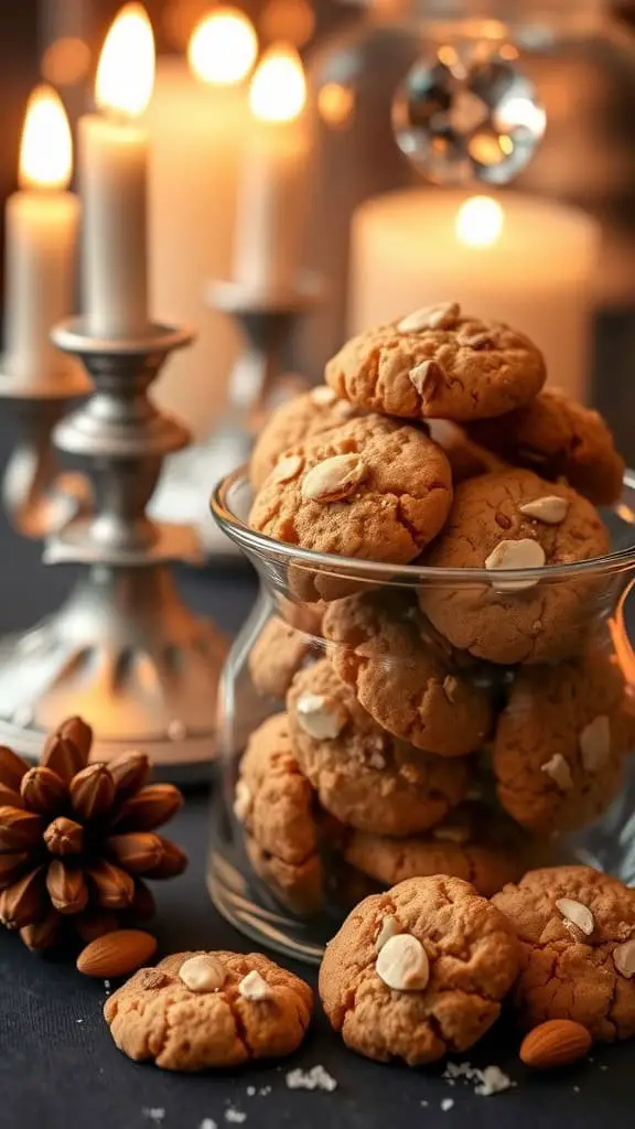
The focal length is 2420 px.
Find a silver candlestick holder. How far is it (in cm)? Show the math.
Location: (243, 398)
Opposite edges: (189, 520), (304, 275)
Size in the image = √((304 − 189)² + (520 − 275)²) = 271 px
True size ≈ 9.9 cm
Depth = focal length × true size / size in the image = 2420 × 9.9 / 271 = 88.4 cm
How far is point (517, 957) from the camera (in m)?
0.589
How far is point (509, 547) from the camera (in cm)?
59.9
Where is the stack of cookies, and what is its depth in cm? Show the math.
Location: (447, 642)
Opposite edges: (406, 877), (455, 302)
Size in the image = √((455 − 406)² + (877 − 302)²) = 577 px
True size ≈ 14.5 cm
Depth = focal length × true size / size in the image = 2420 × 14.5 / 577 = 60.8 cm
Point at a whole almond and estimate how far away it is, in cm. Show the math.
Location: (117, 954)
Opposite edges: (77, 967), (155, 942)
Size in the image = √((155 − 77)² + (967 − 942)²) = 82 px
True size ≈ 2.1 cm
Depth = focal length × true size / size in the image = 2420 × 2.1 / 82 = 62.0 cm
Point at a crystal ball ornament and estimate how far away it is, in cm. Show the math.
Location: (467, 115)
Opposite edges: (394, 105), (544, 126)
Size in the image = √((544 − 394)² + (126 − 105)²) = 151 px
True size ≈ 5.2 cm
Depth = focal length × true size / size in the image = 2420 × 5.2 / 151 = 83.3 cm
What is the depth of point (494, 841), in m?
0.628
